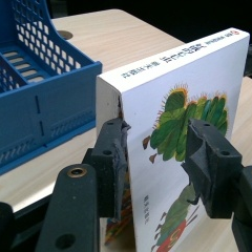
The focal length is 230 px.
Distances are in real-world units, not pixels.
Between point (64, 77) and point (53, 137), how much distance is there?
86 millimetres

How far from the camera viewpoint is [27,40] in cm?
39.6

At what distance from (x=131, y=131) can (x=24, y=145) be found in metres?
0.205

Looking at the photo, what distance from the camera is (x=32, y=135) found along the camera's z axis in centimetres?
26.2

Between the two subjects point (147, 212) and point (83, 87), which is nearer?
point (147, 212)

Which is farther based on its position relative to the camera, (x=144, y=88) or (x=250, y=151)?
(x=250, y=151)

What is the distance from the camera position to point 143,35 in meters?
0.566

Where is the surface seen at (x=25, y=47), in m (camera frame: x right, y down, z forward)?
(-0.180, -0.141, 0.417)

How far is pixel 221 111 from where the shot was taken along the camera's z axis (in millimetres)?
179

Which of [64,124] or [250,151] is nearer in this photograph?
[64,124]

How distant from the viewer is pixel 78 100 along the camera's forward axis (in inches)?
11.01

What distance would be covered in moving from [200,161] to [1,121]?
0.676 feet

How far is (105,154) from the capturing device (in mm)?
70

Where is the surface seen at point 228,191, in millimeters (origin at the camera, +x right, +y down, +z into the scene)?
(32, 20, 69)

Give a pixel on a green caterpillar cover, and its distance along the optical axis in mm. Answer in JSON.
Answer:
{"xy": [178, 105], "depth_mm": 113}

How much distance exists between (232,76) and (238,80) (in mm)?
13

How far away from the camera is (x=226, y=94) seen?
0.172 meters

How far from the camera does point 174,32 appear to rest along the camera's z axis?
1445 mm
